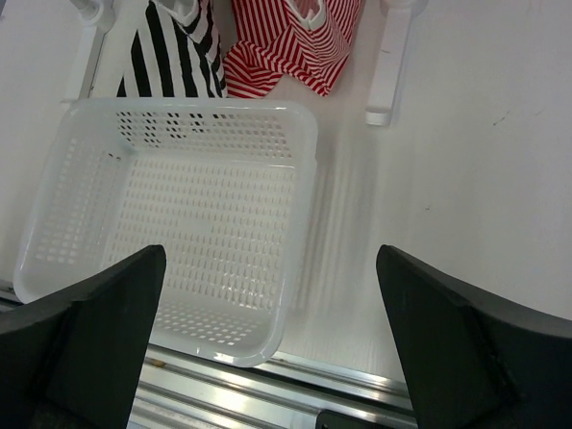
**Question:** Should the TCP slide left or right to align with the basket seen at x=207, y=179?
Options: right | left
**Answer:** left

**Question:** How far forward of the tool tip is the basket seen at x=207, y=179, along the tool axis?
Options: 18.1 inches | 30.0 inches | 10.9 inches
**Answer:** 10.9 inches

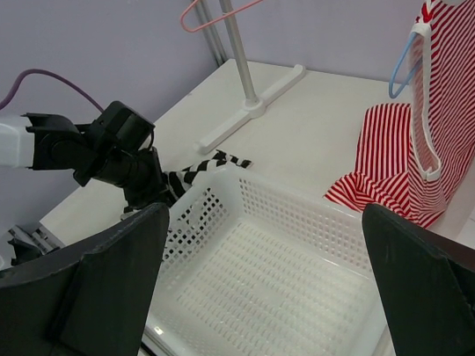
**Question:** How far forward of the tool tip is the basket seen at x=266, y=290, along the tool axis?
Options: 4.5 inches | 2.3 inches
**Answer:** 4.5 inches

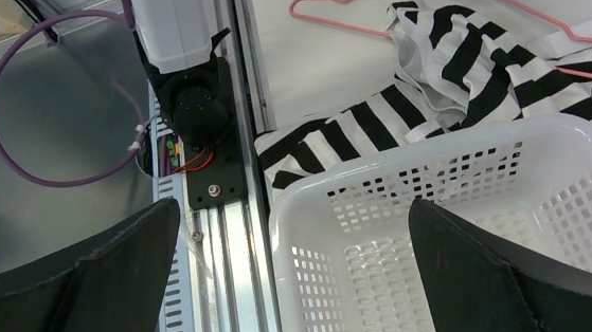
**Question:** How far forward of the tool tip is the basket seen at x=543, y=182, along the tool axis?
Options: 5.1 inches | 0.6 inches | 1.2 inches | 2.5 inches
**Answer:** 5.1 inches

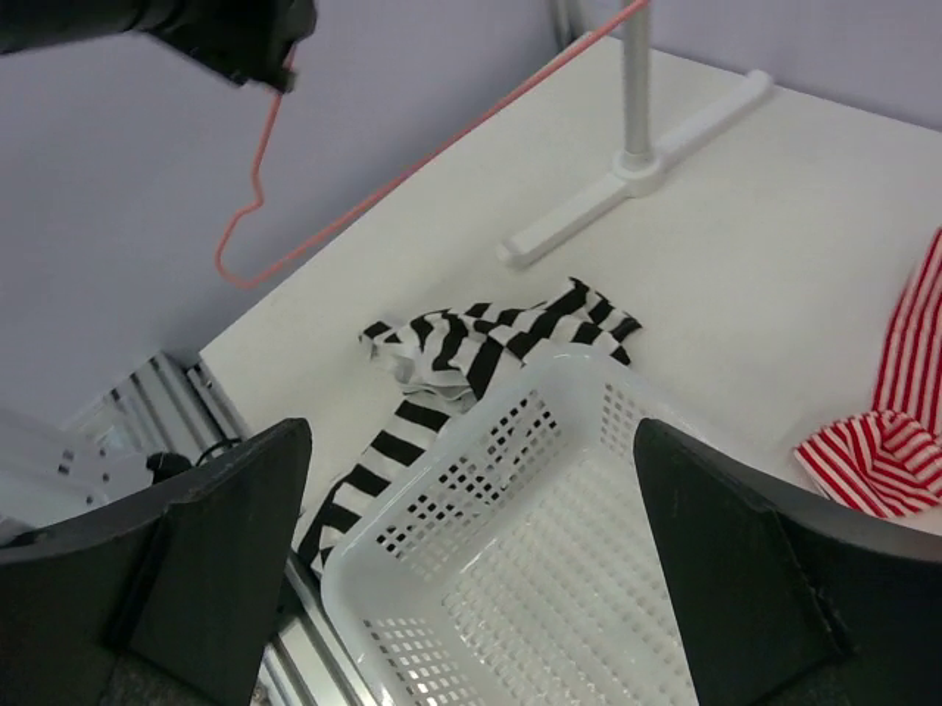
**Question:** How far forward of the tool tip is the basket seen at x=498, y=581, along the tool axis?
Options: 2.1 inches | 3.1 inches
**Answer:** 3.1 inches

